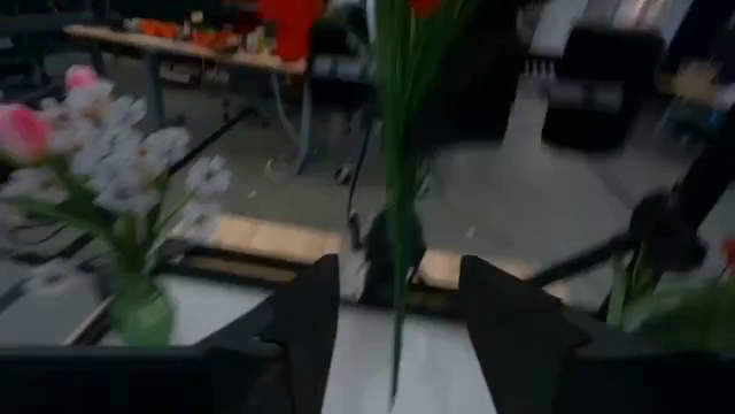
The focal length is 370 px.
1. Can you tell me the distance from the gripper's fingers to the pink tulip located at (x=24, y=128)? Answer in centimetres.
32.8 centimeters
